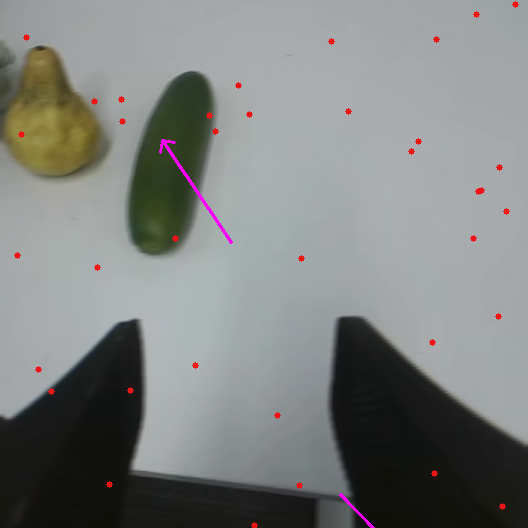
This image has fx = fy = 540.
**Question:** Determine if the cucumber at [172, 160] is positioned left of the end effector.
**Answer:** Yes

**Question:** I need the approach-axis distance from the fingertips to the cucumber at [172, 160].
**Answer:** Around 28.2 cm

